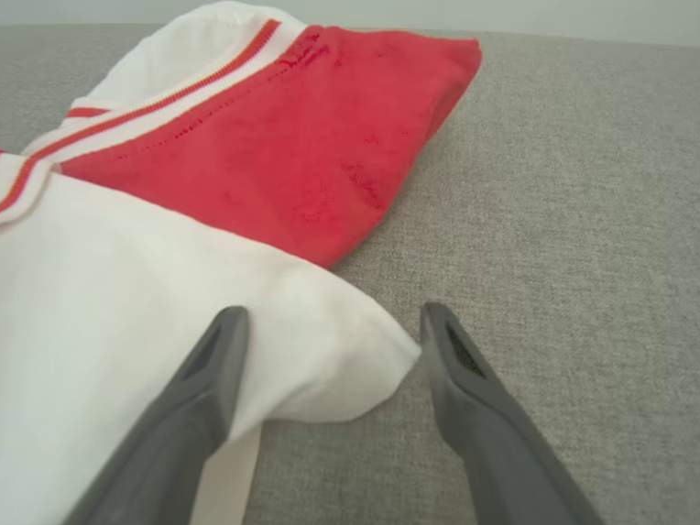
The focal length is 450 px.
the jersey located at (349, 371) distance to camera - 4.2 in
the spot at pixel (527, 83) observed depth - 8.5 in
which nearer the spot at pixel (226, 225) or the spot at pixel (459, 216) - The spot at pixel (226, 225)
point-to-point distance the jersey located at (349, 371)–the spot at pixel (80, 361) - 2.6 in
